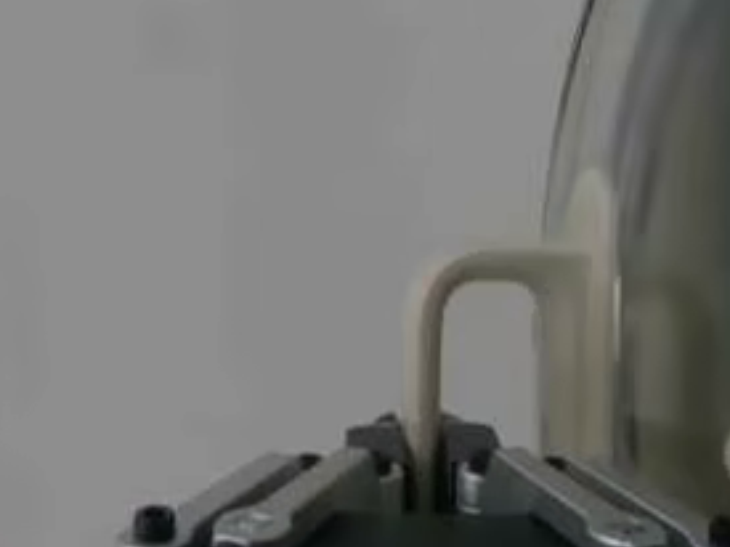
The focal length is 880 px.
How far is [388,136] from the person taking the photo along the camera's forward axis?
1.651 ft

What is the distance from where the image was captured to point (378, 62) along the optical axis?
500mm

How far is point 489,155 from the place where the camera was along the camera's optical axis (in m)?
0.505

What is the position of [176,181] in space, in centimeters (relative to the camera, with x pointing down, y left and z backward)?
(-5.3, 10.8, -50.1)

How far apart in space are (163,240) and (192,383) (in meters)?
0.084

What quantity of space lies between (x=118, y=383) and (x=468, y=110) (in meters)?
0.256

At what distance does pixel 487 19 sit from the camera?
49.9 cm

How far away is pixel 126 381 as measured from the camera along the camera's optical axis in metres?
0.509

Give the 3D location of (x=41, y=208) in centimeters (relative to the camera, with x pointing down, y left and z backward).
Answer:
(-3.7, 18.3, -49.6)

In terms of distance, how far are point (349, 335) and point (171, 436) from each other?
4.62 inches

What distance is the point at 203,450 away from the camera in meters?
0.513

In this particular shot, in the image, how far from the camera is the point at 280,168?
50.3 cm

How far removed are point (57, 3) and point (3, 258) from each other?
0.147 m

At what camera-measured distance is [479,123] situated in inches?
19.81

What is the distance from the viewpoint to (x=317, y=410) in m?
0.513

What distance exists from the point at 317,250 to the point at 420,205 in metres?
0.065

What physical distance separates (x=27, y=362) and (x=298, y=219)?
174 millimetres

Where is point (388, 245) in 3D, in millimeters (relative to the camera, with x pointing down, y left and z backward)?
(-17, -14, -507)
